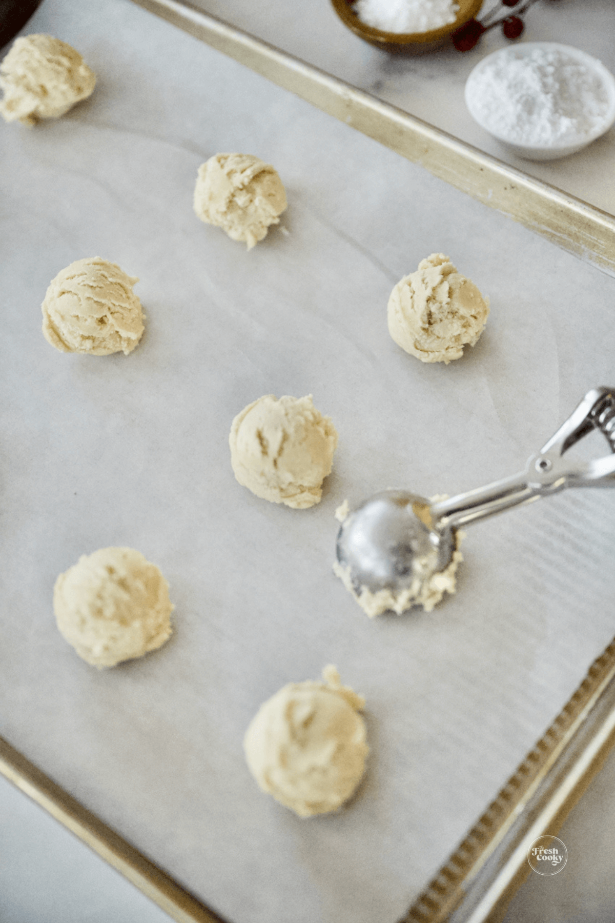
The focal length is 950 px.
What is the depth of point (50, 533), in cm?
36.5
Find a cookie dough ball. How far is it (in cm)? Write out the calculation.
Location: (308, 745)
Endpoints: (295, 811), (326, 667)
Apparent span = sqrt((326 - 295)**2 + (811 - 667)**2) = 147 px
Physical span ~ 4.7 cm
Distance from the camera = focal length * physical span / apparent span = 950 * 4.7 / 147 = 30.4 cm
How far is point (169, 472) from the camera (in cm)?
37.5
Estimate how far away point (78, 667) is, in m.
0.339
